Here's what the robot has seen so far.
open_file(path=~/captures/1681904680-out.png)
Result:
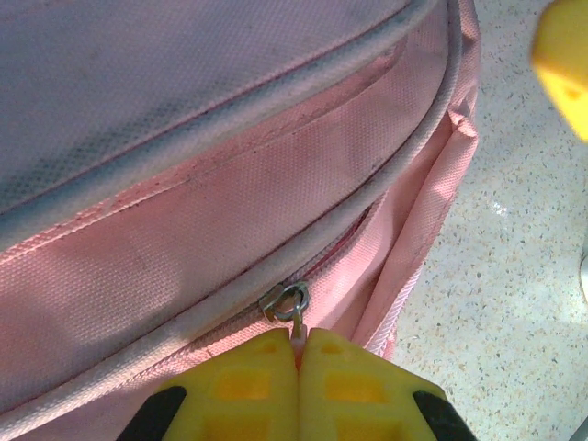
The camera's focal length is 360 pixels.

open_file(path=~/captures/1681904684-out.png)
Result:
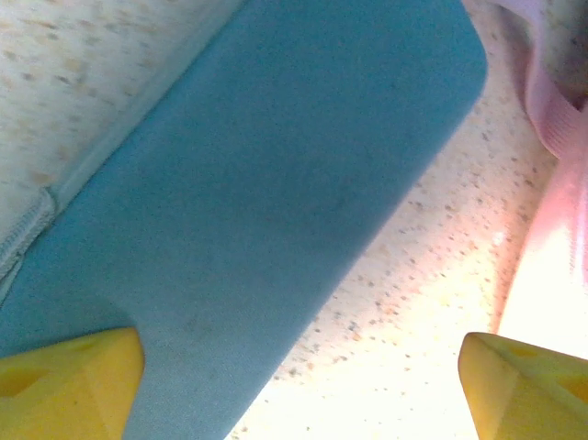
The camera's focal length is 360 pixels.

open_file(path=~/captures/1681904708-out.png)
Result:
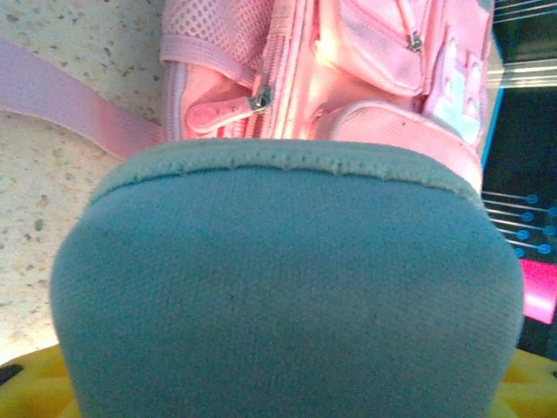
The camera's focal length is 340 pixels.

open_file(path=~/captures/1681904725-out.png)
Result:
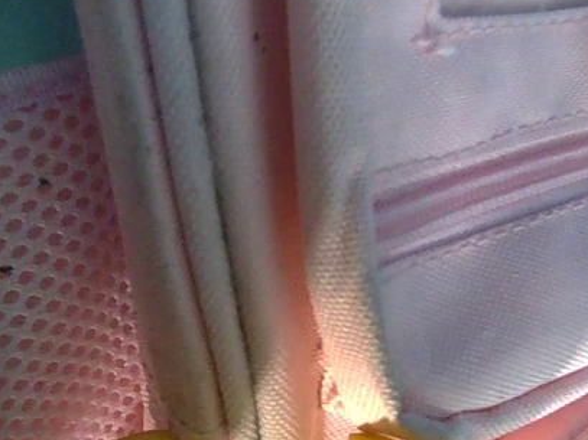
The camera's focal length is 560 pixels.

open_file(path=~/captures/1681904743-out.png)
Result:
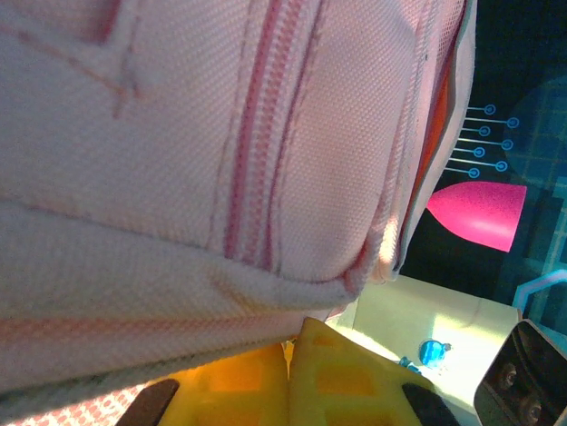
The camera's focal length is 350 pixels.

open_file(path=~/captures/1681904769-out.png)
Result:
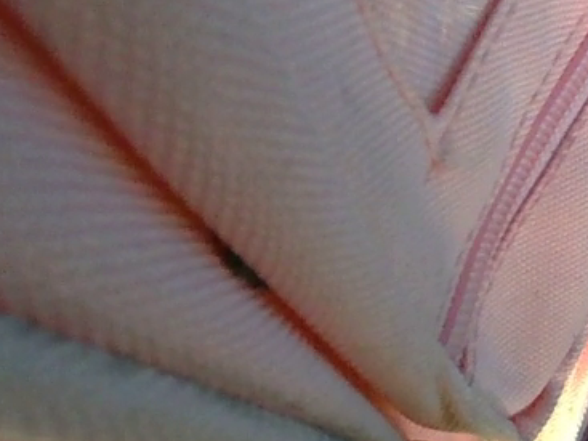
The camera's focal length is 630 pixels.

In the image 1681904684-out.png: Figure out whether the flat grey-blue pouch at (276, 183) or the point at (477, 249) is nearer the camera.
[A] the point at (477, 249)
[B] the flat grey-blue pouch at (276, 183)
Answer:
[B]
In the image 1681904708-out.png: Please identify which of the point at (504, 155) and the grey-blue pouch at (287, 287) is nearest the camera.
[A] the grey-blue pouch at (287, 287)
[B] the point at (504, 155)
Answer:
[A]
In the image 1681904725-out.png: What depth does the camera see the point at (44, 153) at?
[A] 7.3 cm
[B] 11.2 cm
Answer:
[A]
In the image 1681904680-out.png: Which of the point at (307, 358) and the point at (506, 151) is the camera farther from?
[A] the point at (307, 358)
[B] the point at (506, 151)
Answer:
[B]
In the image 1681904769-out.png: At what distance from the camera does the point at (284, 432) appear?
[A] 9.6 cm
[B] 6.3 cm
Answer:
[B]
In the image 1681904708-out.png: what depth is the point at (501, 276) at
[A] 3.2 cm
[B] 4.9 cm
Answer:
[B]
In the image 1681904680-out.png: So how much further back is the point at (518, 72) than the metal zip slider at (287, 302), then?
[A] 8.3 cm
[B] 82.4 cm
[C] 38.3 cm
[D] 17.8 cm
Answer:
[D]
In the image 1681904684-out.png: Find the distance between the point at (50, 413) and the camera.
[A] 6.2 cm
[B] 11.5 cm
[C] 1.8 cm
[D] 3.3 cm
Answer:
[A]
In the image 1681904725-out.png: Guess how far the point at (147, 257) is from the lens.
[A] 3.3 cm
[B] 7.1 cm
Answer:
[B]
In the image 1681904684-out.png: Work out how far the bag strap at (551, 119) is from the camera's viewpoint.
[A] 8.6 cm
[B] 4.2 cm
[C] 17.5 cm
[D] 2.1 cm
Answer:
[C]
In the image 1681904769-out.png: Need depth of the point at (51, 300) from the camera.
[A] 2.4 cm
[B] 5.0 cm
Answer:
[B]
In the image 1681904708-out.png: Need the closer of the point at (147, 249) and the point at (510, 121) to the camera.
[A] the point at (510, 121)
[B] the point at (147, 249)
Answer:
[B]
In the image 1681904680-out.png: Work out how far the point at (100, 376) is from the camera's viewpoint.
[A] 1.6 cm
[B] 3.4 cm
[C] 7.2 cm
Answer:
[C]
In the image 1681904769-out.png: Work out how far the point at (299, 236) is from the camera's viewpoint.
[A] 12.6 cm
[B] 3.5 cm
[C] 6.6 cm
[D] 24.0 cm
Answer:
[C]
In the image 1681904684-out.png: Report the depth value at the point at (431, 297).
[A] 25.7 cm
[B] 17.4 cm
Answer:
[B]
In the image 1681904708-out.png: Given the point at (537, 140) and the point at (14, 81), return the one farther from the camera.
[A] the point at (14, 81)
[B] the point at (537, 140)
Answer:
[B]
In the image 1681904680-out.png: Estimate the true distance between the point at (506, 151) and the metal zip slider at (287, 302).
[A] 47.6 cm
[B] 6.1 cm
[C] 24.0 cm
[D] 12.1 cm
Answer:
[C]
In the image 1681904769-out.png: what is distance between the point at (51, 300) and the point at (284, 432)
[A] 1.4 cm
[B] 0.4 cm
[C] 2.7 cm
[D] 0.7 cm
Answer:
[C]
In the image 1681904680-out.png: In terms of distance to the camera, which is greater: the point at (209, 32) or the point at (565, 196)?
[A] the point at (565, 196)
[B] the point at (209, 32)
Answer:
[A]
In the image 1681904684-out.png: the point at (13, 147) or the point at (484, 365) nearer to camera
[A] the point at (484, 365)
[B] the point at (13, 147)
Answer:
[A]
